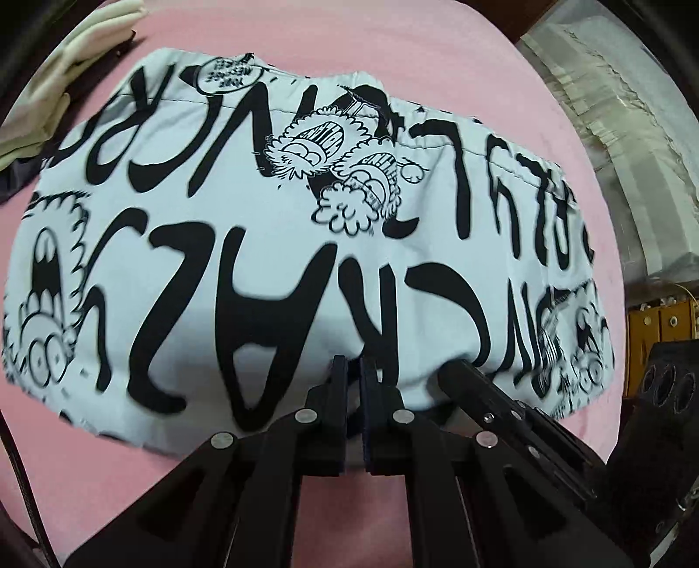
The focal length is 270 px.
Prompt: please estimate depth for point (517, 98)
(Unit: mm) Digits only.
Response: 366

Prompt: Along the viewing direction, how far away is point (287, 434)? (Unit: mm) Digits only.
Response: 71

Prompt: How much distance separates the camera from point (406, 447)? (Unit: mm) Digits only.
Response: 69

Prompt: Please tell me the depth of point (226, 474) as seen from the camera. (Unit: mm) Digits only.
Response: 54

